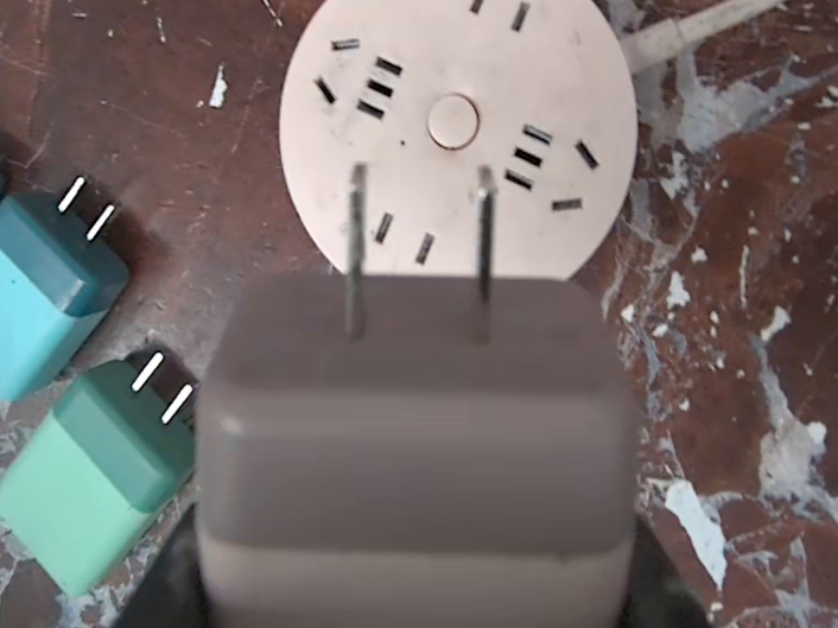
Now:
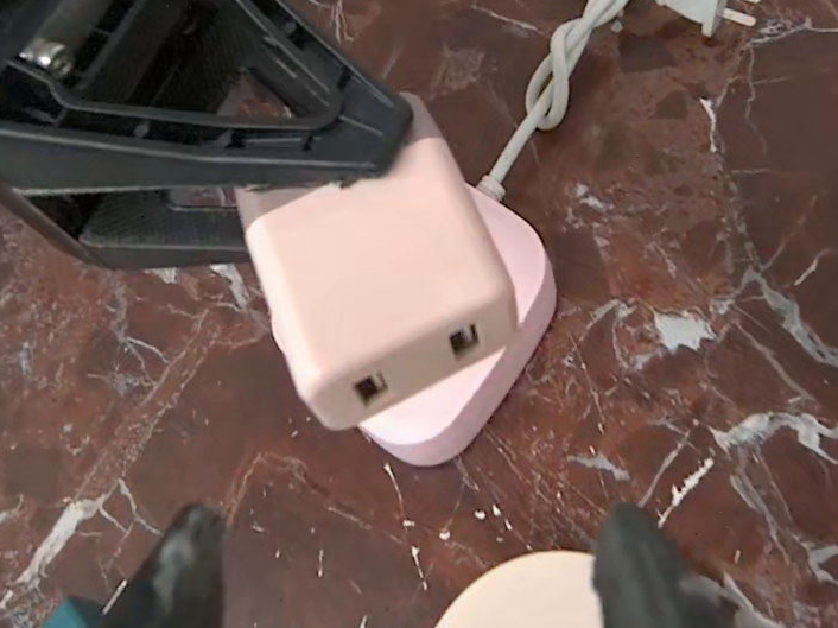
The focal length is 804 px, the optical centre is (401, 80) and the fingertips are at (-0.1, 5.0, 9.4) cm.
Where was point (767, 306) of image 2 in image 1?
out of view
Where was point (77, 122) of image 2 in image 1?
out of view
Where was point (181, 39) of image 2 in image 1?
out of view
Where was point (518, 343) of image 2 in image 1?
out of view
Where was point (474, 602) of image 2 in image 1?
[334, 11]
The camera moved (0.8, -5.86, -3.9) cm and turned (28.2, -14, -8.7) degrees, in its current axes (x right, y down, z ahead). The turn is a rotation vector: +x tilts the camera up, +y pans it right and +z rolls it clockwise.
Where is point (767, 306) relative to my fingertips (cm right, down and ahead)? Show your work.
In image 1: out of view, so can't triangulate
Estimated depth ≈ 30.5 cm
Right of the camera ≈ 13.9 cm
Down from the camera ≈ 8.1 cm
From the fingertips = (right, down, depth) - fingertips = (13.9, 8.1, 30.5) - (-0.1, 5.0, 9.4) = (14.0, 3.1, 21.1) cm
Between the fingers? no
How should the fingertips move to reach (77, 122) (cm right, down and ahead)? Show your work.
In image 1: out of view, so can't triangulate
Estimated depth ≈ 15.0 cm
Right of the camera = (x - centre x) × depth / focal length = (77 - 401) × 15.0 / 804 = -6.0 cm
Down from the camera = (y - centre y) × depth / focal length = (122 - 80) × 15.0 / 804 = 0.8 cm
From the fingertips = (right, down, depth) - fingertips = (-6.0, 0.8, 15.0) - (-0.1, 5.0, 9.4) = (-5.9, -4.2, 5.6) cm
Between the fingers? no
